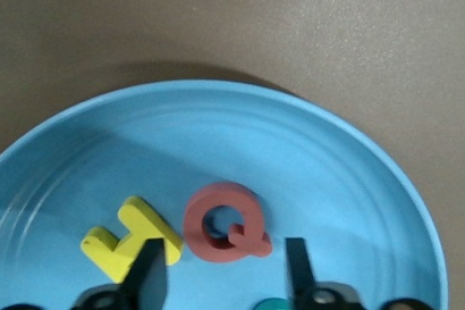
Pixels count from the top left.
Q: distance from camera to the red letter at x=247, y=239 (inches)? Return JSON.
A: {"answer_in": 6.9}
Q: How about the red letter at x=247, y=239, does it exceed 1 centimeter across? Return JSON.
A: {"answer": true}
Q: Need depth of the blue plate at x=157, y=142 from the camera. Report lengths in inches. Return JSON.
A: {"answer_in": 6.6}
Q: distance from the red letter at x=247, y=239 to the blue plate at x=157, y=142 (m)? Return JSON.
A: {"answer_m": 0.052}
